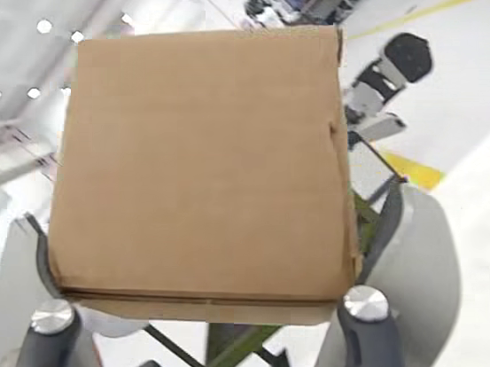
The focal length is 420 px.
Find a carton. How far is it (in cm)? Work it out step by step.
Position in the image: (204, 171)
Edges: (54, 186), (349, 173)
Apparent size = sqrt((349 - 54)**2 + (186 - 173)**2) = 295 px
Actual size ~ 7.8 cm
Depth = focal length * actual size / apparent size = 420 * 7.8 / 295 = 11.1 cm
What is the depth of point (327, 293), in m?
0.099
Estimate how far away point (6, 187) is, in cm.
672.0
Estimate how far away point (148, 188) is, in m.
0.111
